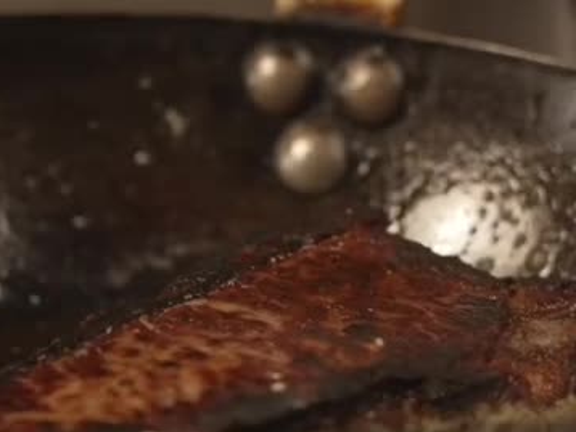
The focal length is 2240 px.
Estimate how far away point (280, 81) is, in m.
0.396
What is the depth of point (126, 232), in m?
0.396
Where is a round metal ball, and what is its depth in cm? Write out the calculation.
Position in the image: (369, 87)
Edge pixels: (367, 122), (372, 48)
Size in pixels = √((372 − 367)² + (122 − 48)²) = 74 px
True size ≈ 1.3 cm
Depth = focal length × true size / size in pixels = 2240 × 1.3 / 74 = 39.4 cm
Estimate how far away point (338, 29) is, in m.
0.394
